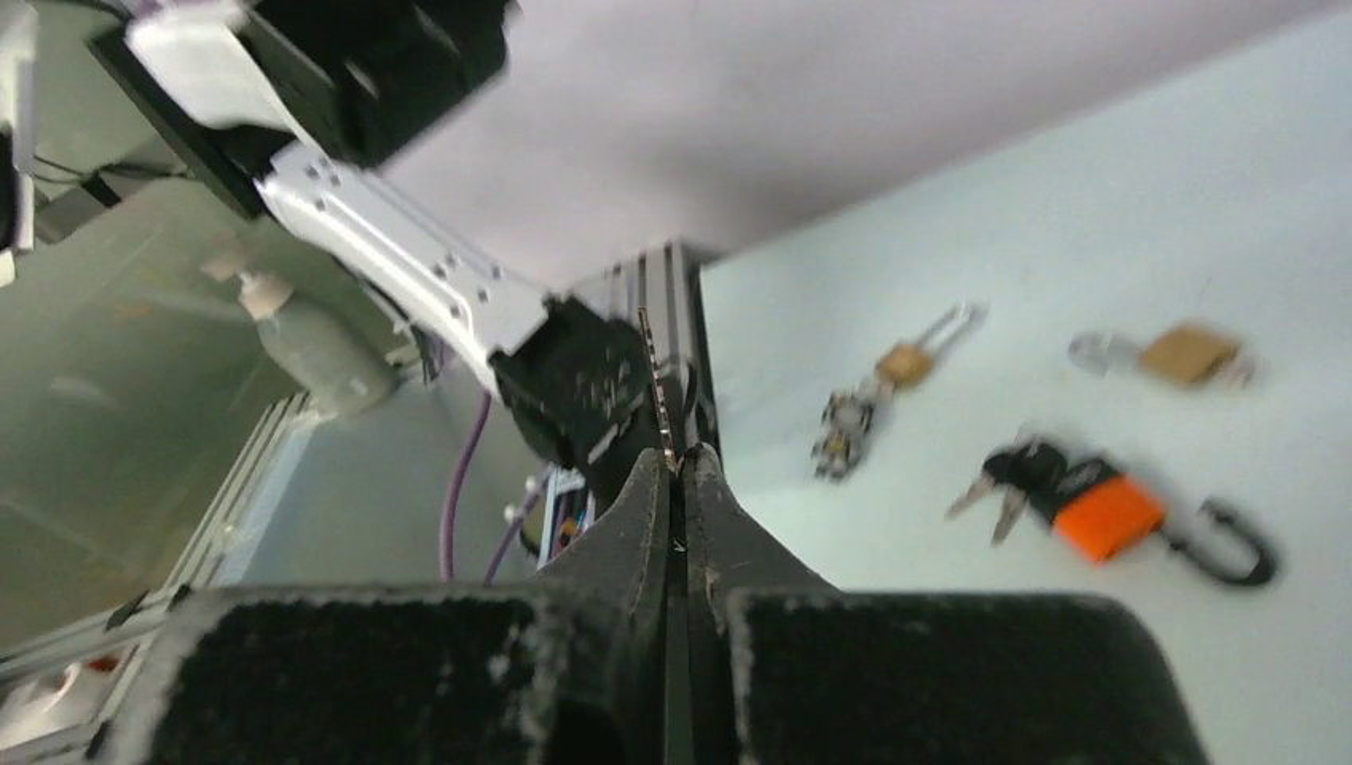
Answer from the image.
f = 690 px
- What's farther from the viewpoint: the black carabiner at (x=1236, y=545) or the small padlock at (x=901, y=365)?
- That would be the small padlock.
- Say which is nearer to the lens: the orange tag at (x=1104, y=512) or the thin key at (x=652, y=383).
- Looks like the orange tag.
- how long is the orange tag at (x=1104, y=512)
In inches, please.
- About 1.7 inches.
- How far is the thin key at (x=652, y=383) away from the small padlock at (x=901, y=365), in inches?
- Around 6.5 inches.
